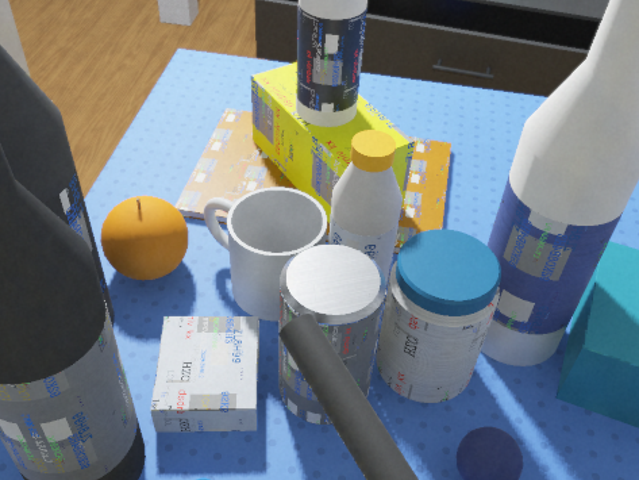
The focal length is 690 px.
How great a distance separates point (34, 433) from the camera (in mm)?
360

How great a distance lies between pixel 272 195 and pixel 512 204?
0.638ft

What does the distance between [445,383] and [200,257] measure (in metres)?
0.239

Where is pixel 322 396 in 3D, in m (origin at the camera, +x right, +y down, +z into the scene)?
(0.001, 0.080, 0.352)

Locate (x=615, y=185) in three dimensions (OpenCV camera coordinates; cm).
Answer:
(17.4, -3.2, 40.4)

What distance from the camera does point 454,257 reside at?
1.477ft

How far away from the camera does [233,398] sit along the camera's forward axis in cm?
46.7

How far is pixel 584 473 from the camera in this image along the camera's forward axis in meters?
0.470

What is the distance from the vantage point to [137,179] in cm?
66.7

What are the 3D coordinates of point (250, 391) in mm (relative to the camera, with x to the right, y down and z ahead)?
(-47, 104, 471)

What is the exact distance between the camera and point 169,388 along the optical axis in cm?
47.0

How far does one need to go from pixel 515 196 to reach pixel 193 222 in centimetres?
30.3

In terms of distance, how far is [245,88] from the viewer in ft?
2.581

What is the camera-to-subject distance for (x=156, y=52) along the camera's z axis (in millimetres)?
2515

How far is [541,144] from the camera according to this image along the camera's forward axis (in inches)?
16.21
